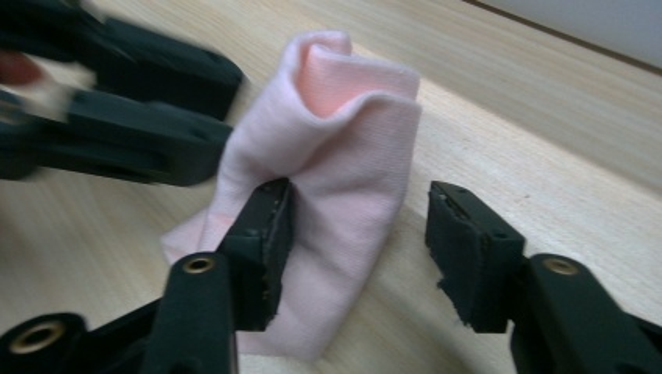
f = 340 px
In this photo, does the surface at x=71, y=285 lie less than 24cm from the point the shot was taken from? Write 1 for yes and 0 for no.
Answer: 1
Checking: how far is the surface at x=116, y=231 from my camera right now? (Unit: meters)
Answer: It's about 0.133m away.
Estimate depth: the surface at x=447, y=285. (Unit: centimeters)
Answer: Estimated at 8.1cm.
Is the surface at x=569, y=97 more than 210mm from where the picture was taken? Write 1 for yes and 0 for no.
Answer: 0
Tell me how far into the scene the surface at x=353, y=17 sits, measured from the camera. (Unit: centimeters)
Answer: That's 15.4cm.
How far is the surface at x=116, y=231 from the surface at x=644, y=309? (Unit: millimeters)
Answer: Estimated: 177mm.
